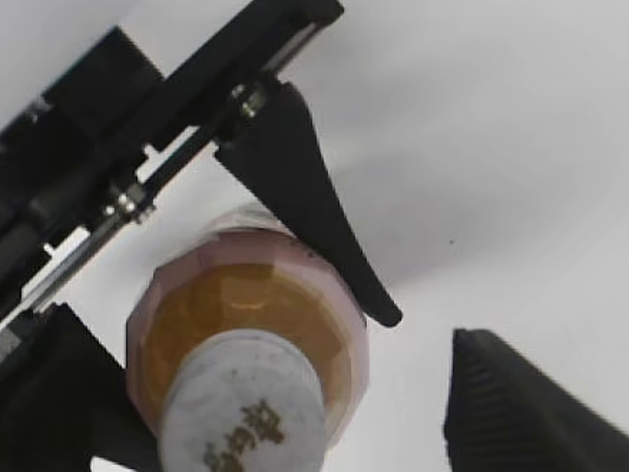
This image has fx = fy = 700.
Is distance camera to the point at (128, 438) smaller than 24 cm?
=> yes
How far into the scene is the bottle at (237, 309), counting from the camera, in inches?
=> around 6.3 in
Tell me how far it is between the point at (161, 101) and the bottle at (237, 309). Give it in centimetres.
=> around 5.2 cm
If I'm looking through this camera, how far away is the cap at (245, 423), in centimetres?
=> around 12.0 cm
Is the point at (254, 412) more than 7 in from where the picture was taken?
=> no
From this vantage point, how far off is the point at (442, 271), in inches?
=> around 13.7 in
